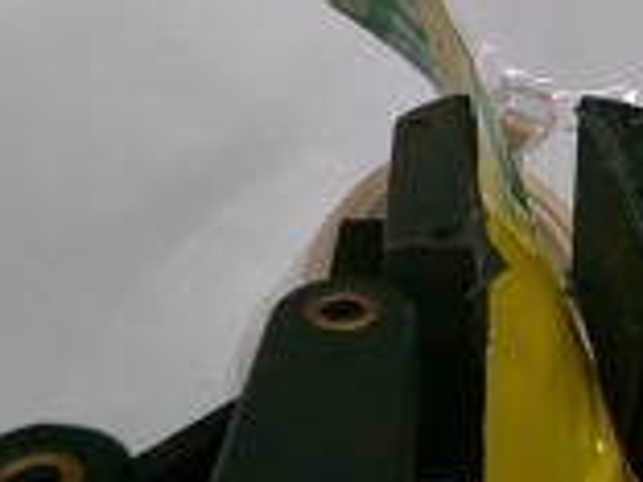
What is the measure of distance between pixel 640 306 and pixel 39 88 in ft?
0.87

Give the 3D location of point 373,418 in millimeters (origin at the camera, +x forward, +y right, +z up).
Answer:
(64, 4, -12)

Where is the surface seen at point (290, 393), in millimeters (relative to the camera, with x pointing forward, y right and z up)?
(67, -2, -11)

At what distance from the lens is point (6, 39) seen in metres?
0.31

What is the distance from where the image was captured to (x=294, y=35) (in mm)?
343

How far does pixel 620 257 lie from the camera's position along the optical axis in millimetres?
84

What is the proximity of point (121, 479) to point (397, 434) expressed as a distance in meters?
0.02

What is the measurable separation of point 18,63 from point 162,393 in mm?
120

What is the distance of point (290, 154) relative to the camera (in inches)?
12.81

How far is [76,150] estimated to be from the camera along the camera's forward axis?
0.30m

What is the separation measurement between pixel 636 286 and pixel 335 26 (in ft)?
0.94

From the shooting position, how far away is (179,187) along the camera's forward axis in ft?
1.01

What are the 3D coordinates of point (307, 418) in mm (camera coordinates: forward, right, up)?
(65, -1, -12)

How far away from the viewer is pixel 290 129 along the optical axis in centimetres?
32.9

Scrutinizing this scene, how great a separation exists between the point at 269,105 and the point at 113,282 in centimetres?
8.6

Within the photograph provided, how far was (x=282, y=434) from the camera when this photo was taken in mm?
63

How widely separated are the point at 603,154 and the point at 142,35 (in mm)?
258

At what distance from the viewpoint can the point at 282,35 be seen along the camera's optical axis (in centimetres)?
34.2
